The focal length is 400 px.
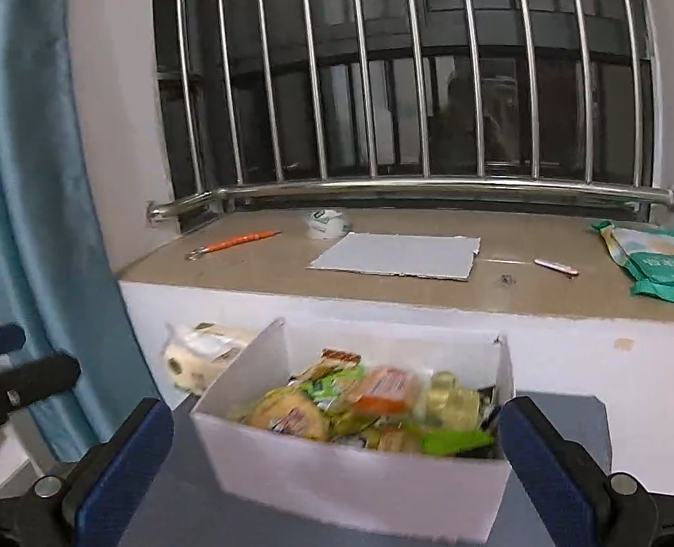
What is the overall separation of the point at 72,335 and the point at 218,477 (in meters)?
0.444

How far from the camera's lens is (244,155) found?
1.036m

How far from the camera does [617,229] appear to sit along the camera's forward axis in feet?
2.092

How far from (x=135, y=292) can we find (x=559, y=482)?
2.534ft

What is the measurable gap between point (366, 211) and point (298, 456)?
2.562 feet

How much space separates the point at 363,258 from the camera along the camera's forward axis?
68.3cm

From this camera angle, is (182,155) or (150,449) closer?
(150,449)

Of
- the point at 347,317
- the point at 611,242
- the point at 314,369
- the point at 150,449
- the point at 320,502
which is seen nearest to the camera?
the point at 150,449

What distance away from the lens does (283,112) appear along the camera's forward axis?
0.962 meters

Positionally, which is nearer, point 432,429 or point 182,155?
point 432,429

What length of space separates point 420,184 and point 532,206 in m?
0.315

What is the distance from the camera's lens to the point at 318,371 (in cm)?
46.0

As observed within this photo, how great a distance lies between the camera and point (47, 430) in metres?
0.836

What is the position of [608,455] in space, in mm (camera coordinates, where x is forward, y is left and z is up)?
(356, -328, -215)

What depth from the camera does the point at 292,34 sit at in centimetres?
87.3

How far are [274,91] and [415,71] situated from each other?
36.3cm

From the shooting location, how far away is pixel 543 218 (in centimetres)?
84.1

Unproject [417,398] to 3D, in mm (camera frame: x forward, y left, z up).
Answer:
(371, -80, -122)

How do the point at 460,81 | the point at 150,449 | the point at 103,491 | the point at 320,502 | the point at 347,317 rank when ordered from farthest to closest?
the point at 460,81 → the point at 347,317 → the point at 320,502 → the point at 150,449 → the point at 103,491

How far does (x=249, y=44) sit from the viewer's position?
91.7 centimetres

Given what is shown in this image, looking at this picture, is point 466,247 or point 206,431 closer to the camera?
point 206,431

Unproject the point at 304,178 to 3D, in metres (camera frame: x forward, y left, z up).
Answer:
(1.008, 0.084, 0.247)

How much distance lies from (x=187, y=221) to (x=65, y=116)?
0.520 metres
